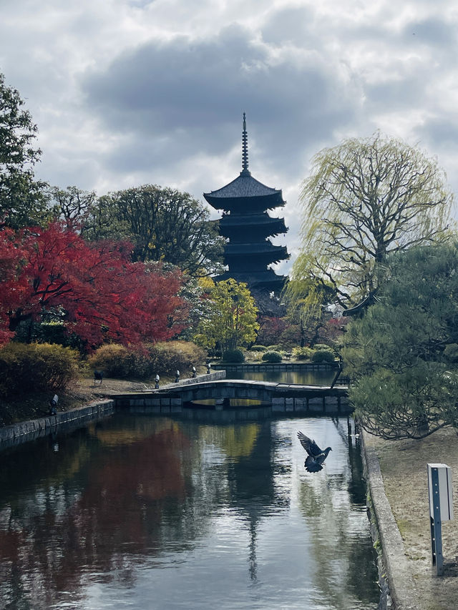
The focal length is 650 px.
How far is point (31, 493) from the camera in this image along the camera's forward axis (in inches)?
484

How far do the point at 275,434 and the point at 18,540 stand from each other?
34.7 ft

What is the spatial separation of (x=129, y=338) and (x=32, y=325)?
4.24m

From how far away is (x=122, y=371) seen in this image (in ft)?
97.5

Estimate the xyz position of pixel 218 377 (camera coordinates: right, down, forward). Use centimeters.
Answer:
(-61, 429, 3825)

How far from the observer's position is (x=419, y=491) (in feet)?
31.1

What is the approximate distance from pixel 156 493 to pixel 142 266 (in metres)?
18.3

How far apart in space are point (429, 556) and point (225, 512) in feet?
14.6

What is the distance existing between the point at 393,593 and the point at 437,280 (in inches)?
185

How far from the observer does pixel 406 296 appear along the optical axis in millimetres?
9422

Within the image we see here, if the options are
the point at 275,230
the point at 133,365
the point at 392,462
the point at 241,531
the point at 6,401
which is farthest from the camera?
the point at 275,230

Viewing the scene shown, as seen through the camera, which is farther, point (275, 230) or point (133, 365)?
point (275, 230)

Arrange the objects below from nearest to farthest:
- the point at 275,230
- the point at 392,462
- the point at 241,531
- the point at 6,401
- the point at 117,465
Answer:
the point at 241,531 < the point at 392,462 < the point at 117,465 < the point at 6,401 < the point at 275,230

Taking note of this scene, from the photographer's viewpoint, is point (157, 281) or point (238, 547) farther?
point (157, 281)

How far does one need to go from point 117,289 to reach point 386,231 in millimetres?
10369

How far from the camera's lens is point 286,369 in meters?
46.1

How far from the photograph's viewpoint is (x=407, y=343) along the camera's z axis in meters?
9.54

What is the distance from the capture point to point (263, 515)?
412 inches

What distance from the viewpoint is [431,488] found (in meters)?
6.44

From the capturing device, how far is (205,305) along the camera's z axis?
139 feet

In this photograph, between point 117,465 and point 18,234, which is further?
point 18,234

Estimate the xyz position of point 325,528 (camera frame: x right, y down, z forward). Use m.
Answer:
(1.46, 3.37, 9.78)

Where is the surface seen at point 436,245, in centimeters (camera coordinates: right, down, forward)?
(312, -89, 978)
